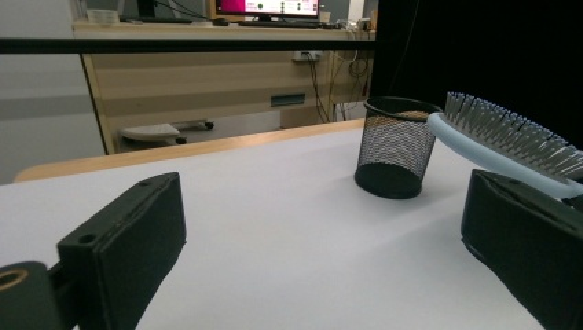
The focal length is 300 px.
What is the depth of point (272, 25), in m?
1.648
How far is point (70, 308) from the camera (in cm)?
5.5
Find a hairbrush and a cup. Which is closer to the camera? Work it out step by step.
Hairbrush: pixel (501, 140), depth ≈ 23.0 cm
Cup: pixel (398, 140), depth ≈ 31.3 cm
Compare the depths: 23.0 < 31.3
Closer: hairbrush
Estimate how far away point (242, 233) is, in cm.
27.8
